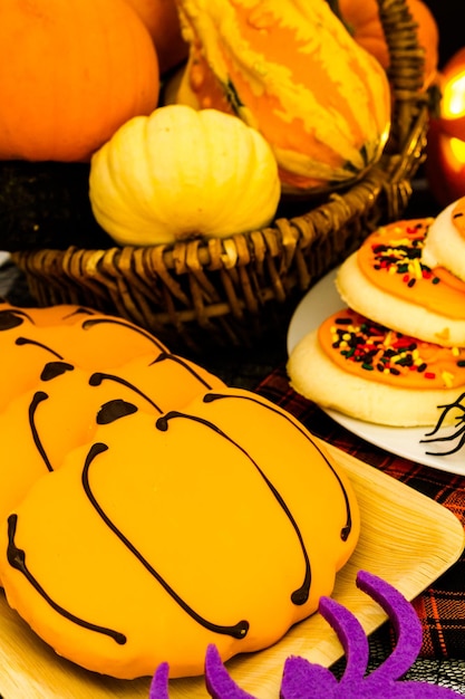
From where the camera is, is the white pumpkin at pixel (183, 179) the more distant one compared to the purple felt spider? True or false?
Answer: true
What's the camera's distance to the surface at (42, 492)? Report lengths in centimeters. No need to be exact.
Answer: approximately 37 cm
Along the viewing direction, how far away is the surface at (299, 68)? Report lengths in centimeters. No need to be exact.
Answer: approximately 52 cm
Kindly provide the distance between the surface at (42, 492) and the white pumpkin at pixel (183, 179). Report lengths in centimeters. No need to be exact.
Answer: approximately 16 cm
So is the surface at (400, 73) further from the camera than 34 cm, would you say? True or false?
Answer: true
Find the distance between the surface at (279, 380) and the camera. Report lengths in centimeters. No need to be exact.
Answer: approximately 52 cm
How far are the surface at (400, 73) and the purple felt spider at pixel (356, 658) from each other? Report lengths in centimeters. No need to be exact.
Answer: approximately 31 cm
